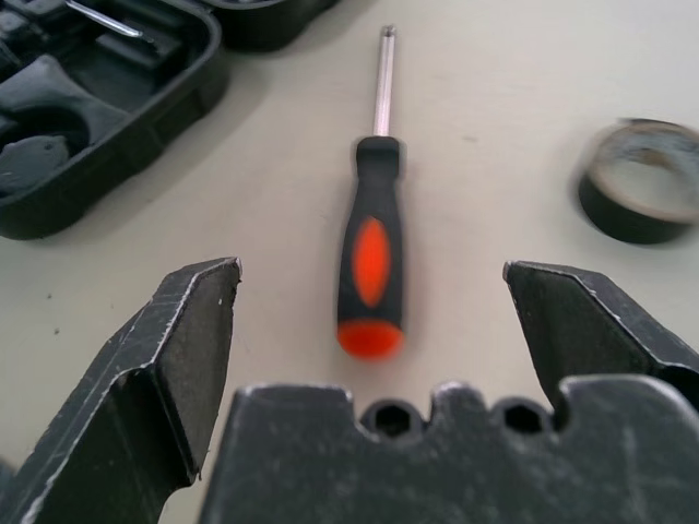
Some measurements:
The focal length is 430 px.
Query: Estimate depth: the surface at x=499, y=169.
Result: I'd estimate 18.4 centimeters.
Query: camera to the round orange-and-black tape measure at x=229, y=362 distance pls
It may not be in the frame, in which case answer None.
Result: None
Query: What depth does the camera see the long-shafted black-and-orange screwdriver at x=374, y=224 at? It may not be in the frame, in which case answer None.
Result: That's 15.2 centimeters.
